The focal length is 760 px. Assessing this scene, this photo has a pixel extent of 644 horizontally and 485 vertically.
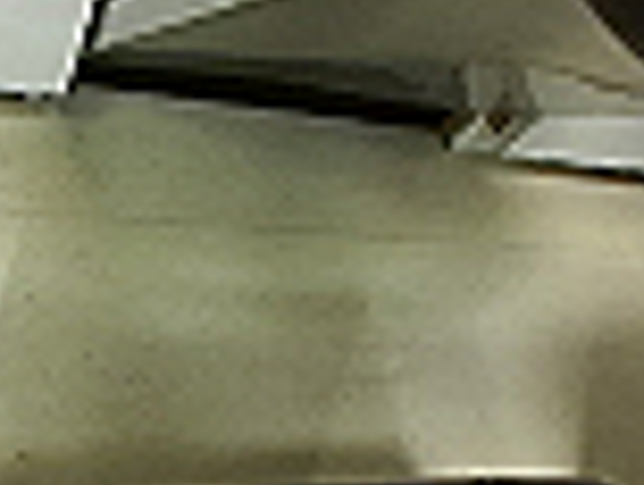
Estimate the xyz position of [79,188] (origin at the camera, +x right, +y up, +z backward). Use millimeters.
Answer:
(-298, 68, -906)

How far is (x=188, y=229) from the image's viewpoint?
37.63 inches

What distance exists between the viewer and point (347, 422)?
0.929 metres

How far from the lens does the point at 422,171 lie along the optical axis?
1.243m

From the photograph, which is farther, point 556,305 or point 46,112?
point 556,305

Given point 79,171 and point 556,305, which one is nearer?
point 79,171

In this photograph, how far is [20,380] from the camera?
0.750 m

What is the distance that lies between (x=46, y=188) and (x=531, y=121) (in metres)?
0.716

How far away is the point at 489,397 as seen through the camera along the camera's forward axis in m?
1.068

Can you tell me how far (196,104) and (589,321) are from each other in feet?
2.258

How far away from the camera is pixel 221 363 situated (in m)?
0.880

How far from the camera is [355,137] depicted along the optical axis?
1208 mm

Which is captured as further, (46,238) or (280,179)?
(280,179)

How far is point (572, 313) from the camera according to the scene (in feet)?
4.071

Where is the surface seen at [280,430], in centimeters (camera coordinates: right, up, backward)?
(-4.9, -22.0, -87.6)

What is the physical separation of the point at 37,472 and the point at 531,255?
846 millimetres

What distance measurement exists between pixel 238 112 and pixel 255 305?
1.029 ft
